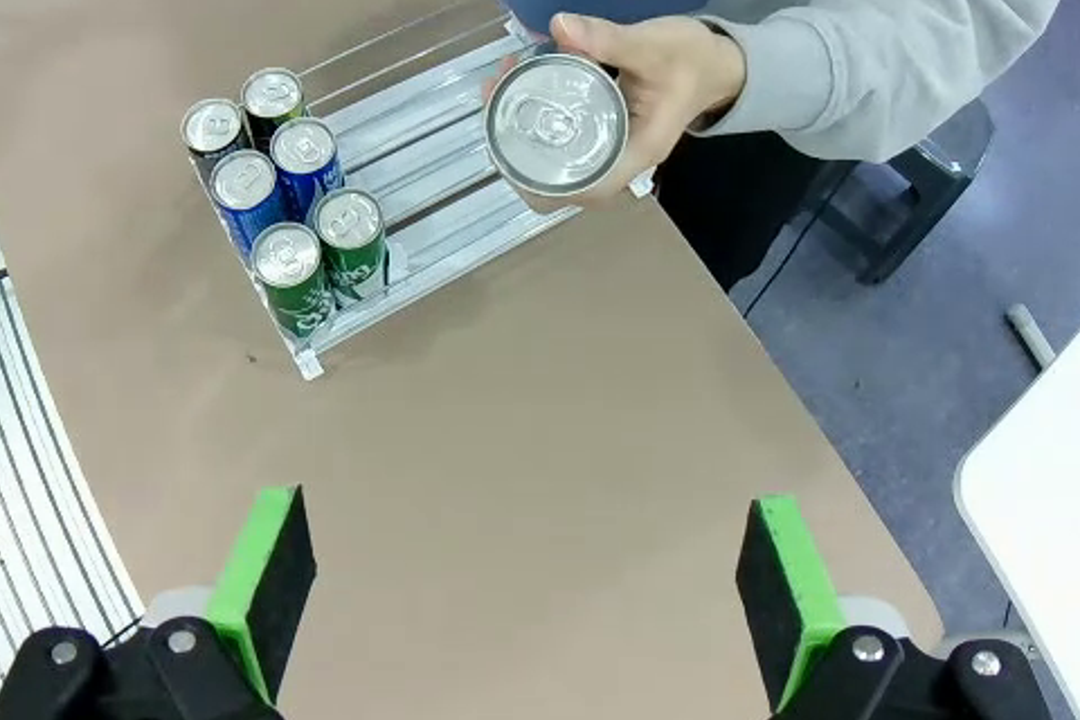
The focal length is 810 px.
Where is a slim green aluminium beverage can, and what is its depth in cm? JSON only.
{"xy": [291, 275], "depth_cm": 57.1}
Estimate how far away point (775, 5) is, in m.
0.67
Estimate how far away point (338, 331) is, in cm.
69.5
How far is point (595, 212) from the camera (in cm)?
77.5
